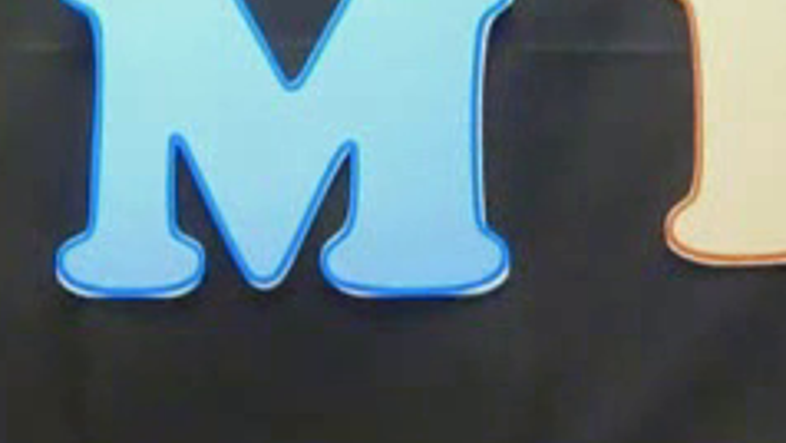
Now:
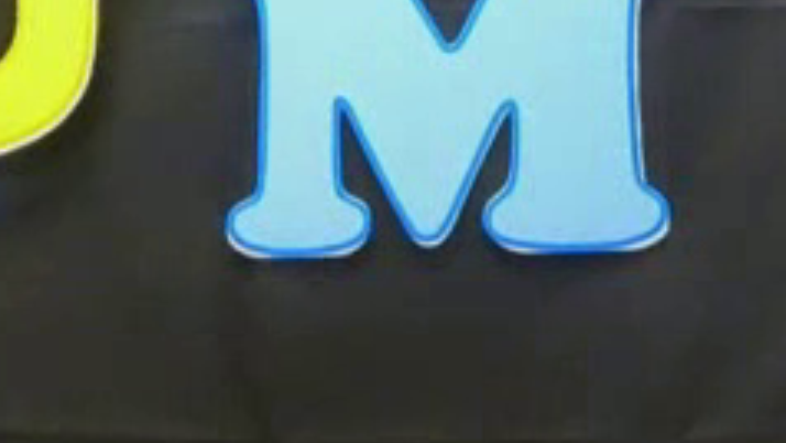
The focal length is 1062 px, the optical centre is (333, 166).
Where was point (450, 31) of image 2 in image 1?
[292, 68]
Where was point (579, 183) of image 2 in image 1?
[419, 226]
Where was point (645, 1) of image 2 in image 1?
[492, 43]
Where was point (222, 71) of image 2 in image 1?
[56, 102]
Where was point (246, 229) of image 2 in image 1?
[75, 267]
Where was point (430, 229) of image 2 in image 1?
[266, 271]
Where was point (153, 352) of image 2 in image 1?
out of view
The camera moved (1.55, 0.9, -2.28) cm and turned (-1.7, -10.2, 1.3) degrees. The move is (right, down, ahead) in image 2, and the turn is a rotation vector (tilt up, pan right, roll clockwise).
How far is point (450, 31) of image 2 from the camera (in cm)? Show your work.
Same point in image 1: (292, 68)
Lens distortion: too large to triangulate
Depth by eye ≈ 78.5 cm
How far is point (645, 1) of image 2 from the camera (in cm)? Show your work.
Same point in image 1: (492, 43)
Lens distortion: too large to triangulate
Depth by eye ≈ 76.2 cm
